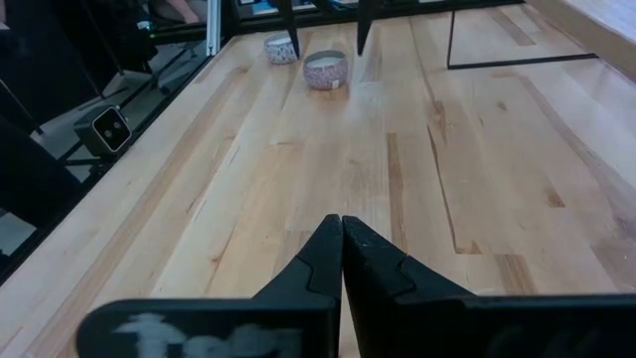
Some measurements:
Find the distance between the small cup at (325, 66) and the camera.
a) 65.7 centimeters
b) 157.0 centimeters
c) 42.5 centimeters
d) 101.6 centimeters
c
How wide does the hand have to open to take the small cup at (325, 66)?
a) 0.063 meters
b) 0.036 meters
a
